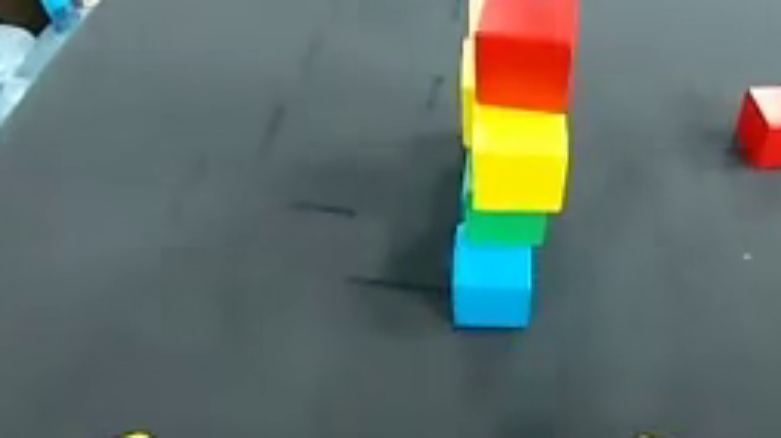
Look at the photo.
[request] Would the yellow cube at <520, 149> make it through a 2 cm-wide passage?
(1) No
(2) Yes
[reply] (1) No
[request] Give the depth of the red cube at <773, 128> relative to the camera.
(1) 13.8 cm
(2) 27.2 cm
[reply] (2) 27.2 cm
